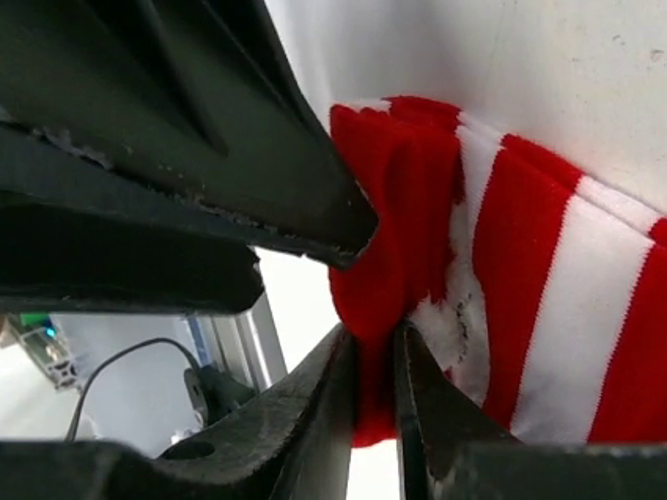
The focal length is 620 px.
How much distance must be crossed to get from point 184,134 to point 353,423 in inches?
3.35

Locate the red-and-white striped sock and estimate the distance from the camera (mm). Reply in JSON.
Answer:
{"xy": [622, 341], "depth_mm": 104}

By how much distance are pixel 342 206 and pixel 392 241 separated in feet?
0.08

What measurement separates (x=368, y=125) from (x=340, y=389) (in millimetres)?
52

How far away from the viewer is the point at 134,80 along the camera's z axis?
8.5 cm

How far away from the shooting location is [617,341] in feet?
0.34

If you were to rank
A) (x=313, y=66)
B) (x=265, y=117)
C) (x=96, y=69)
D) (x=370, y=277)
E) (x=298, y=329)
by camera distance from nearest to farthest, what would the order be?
1. (x=96, y=69)
2. (x=265, y=117)
3. (x=370, y=277)
4. (x=313, y=66)
5. (x=298, y=329)

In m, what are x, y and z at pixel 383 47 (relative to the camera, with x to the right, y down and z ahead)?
(0.012, -0.046, 0.142)

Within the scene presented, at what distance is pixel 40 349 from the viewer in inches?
28.97

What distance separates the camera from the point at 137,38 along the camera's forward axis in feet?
0.28

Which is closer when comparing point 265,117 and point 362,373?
point 265,117

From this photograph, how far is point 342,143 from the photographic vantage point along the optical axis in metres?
0.13

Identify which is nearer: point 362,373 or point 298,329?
point 362,373

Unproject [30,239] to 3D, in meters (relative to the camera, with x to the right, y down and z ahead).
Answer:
(-0.049, -0.002, 0.107)

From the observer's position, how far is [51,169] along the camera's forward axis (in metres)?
0.07

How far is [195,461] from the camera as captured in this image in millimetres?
72

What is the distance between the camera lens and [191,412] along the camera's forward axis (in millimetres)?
369

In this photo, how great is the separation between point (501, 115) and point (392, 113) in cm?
2.5
